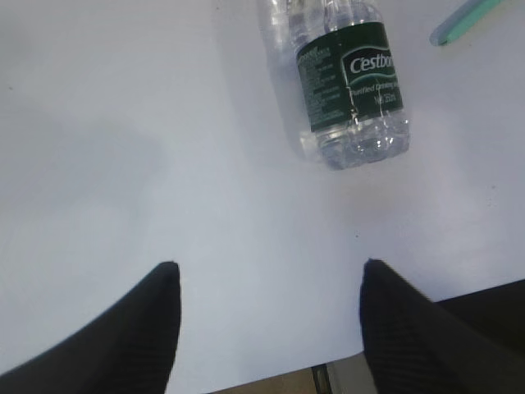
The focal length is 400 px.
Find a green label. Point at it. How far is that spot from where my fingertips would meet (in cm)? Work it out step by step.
Where the fingertips would meet: at (270, 289), depth ≈ 12.0 cm
Green label: at (347, 71), depth ≈ 24.2 cm
Ahead = object depth − fingertip depth = 24.2 − 12.0 = 12.2 cm
Right of the fingertips ≈ 4.8 cm
Down from the fingertips ≈ -9.8 cm
Distance = √(ahead² + right² + down²) = √(12.2² + 4.8² + (-9.8)²) = 16.4 cm
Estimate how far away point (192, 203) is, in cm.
30.6
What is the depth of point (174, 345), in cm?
11.4
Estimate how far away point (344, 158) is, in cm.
25.6
